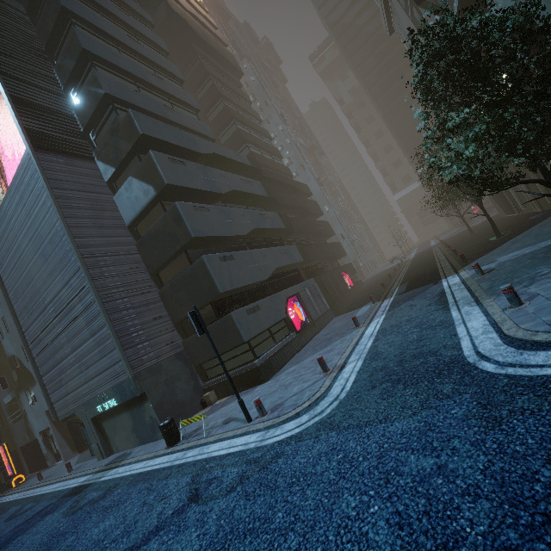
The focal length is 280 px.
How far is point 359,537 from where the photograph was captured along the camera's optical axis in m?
3.11

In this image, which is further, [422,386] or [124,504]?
[124,504]

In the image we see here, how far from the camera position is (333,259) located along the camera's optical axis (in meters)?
31.0

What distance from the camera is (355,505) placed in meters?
3.55

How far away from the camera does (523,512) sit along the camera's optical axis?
8.29 ft

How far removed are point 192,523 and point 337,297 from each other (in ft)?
70.6

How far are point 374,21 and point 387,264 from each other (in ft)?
181

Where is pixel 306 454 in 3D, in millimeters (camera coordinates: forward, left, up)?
(5270, -585, -3417)

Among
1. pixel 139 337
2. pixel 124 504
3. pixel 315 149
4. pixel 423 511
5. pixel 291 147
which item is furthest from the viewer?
pixel 315 149

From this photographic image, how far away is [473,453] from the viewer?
340 cm

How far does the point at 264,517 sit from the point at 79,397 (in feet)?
48.5

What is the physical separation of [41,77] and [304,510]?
23206 mm

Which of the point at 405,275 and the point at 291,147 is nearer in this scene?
the point at 405,275

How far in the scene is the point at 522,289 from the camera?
7500mm

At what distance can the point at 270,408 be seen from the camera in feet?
28.3

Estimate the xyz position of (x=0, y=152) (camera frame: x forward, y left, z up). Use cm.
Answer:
(2139, 2136, 953)

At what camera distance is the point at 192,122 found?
20.6 m

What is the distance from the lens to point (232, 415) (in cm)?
1002

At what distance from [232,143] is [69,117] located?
16.6 meters

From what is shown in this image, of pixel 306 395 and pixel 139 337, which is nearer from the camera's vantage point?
pixel 306 395

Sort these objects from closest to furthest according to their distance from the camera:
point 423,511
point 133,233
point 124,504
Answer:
point 423,511, point 124,504, point 133,233

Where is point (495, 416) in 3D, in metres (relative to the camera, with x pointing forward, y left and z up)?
(3.79, -3.03, -1.94)

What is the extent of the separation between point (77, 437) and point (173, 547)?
23318 mm
